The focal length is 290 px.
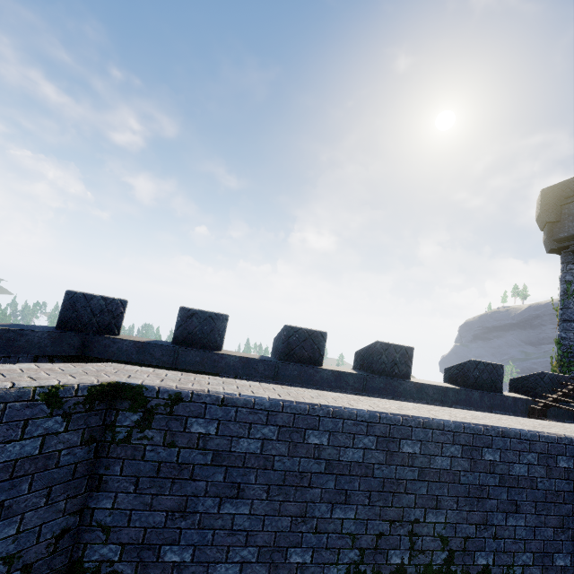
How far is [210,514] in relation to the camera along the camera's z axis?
12.0 feet

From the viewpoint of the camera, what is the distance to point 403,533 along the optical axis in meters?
4.16

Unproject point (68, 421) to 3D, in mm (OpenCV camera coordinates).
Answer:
(-2418, 1495, 3178)

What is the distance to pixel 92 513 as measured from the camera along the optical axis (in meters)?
3.38

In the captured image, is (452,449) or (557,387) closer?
(452,449)

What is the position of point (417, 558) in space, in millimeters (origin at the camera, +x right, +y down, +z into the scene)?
(1895, 3940, 4168)

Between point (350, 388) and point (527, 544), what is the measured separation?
14.5 ft

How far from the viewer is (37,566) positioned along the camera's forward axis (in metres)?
3.03

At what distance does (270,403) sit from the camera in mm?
3943

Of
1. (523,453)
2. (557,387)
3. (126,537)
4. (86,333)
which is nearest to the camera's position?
(126,537)

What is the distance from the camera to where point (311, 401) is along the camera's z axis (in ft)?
13.8

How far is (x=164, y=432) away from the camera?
363 cm

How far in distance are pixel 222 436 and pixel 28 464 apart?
1985mm

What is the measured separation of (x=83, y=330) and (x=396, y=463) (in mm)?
7403

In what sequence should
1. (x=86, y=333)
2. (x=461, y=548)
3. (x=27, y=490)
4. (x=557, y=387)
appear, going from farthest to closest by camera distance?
(x=557, y=387) > (x=86, y=333) > (x=461, y=548) > (x=27, y=490)

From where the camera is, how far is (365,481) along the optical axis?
4117mm

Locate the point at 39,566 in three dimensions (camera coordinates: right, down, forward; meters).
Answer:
(-2.62, 2.96, 3.04)

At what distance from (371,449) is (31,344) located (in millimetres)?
7114

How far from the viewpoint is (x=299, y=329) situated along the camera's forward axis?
8.53m

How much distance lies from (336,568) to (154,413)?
3.26 m

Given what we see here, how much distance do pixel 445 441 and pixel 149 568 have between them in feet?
14.2

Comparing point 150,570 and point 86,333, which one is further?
point 86,333
